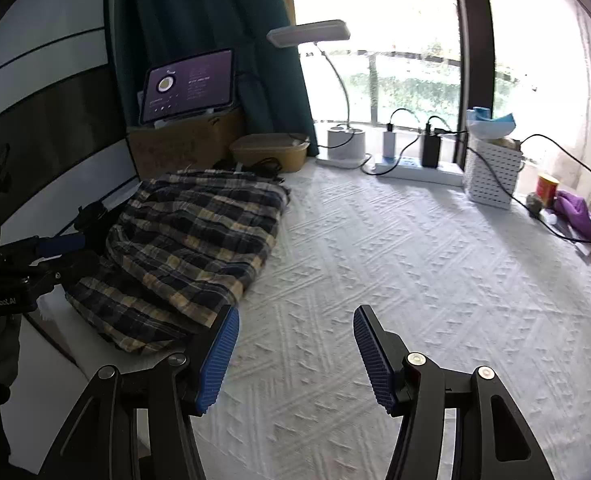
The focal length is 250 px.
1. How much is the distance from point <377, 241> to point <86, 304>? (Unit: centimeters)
37.5 cm
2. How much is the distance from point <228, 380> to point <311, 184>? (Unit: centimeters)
35.7 cm
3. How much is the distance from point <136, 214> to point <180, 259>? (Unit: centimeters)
13.4 cm
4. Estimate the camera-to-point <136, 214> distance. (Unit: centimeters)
31.6 cm
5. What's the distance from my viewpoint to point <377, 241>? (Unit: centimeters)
30.7 cm
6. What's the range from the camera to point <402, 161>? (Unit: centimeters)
45.4 cm
